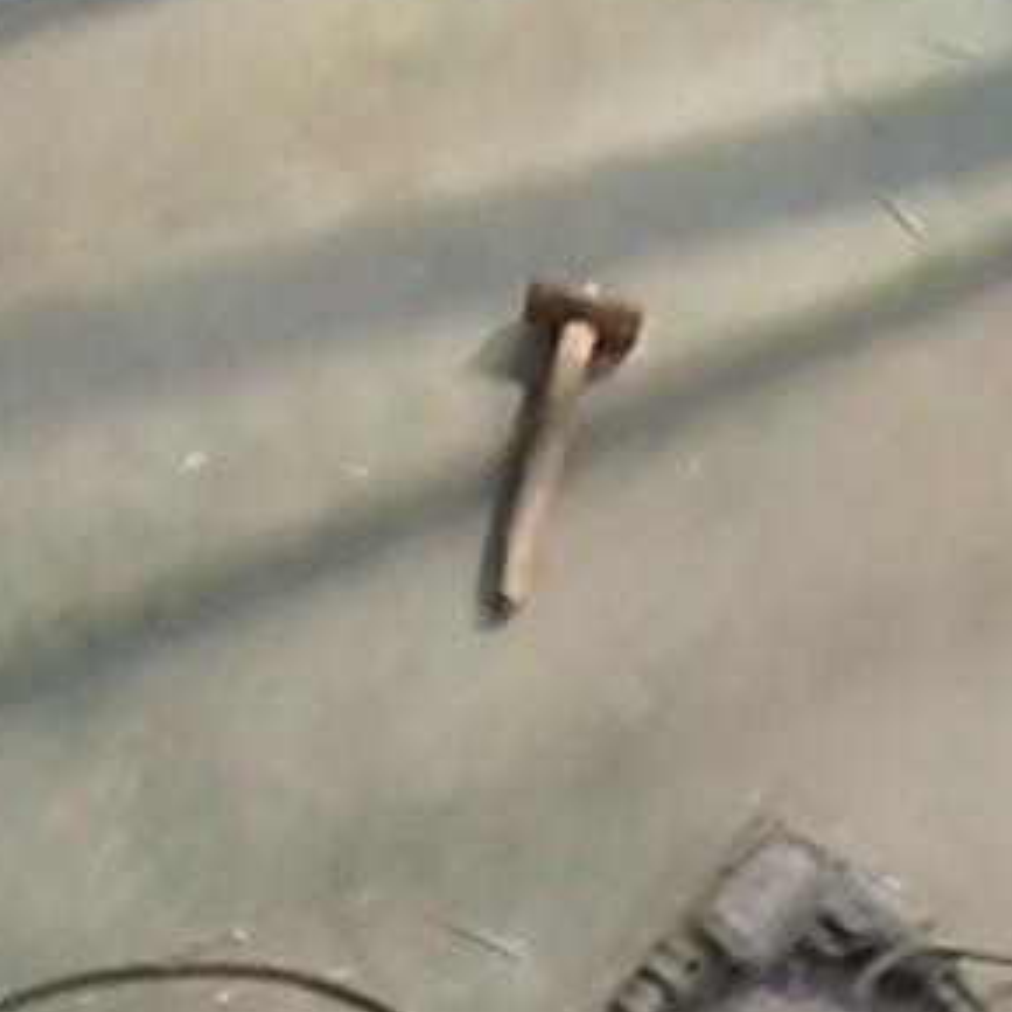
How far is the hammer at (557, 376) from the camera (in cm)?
152.5
